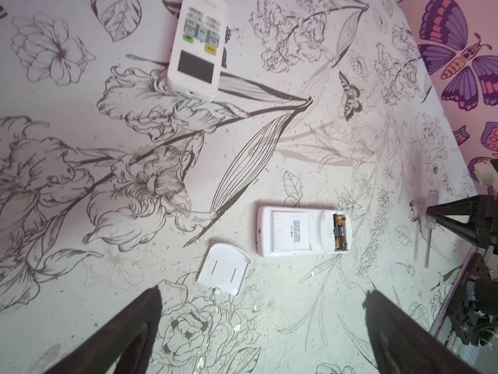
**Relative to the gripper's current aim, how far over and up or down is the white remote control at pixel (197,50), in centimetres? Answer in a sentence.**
Translate 7.0 centimeters left and 10.7 centimeters up.

